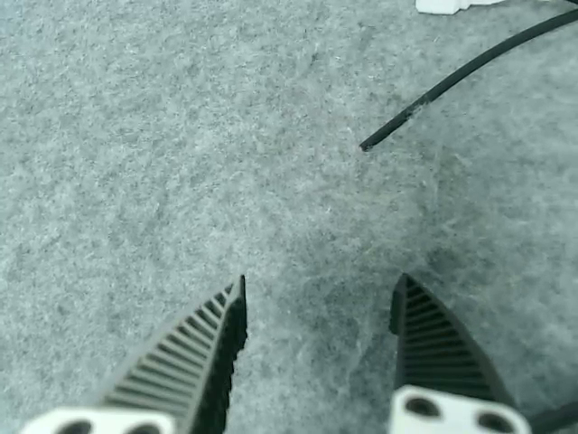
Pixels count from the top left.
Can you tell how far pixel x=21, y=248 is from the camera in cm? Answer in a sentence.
Pixel x=21, y=248 appears at a camera distance of 21.3 cm.
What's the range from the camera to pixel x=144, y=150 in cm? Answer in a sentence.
The image puts pixel x=144, y=150 at a depth of 21.7 cm.
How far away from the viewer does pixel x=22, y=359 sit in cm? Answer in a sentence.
Pixel x=22, y=359 has a depth from the camera of 19.0 cm.
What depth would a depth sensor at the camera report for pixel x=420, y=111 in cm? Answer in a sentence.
The camera's distance to pixel x=420, y=111 comes out to 18.7 cm.
